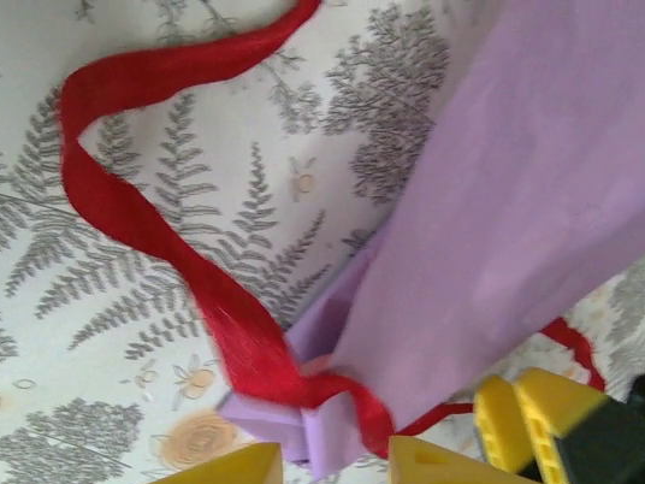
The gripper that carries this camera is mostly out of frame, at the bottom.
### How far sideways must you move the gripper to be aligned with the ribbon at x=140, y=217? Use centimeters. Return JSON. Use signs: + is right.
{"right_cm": -6.4}

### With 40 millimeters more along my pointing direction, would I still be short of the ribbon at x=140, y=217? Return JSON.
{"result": true}

